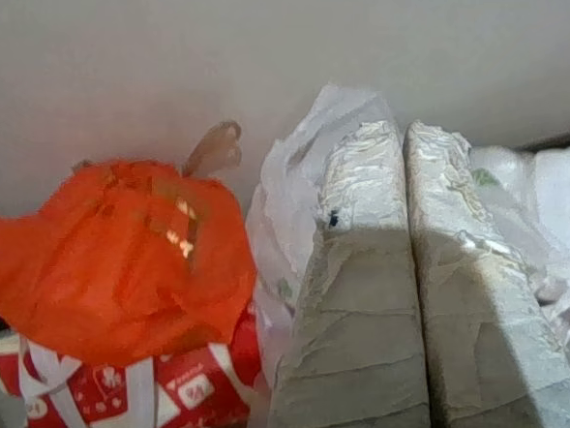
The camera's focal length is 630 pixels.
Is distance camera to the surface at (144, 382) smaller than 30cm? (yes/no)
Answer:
no
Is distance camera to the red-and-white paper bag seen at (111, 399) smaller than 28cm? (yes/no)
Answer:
no
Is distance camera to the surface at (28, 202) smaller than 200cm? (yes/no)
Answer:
yes
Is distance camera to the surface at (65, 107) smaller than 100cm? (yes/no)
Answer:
yes
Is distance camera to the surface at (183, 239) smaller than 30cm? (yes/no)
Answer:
no
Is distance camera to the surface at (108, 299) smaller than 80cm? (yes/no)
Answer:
yes
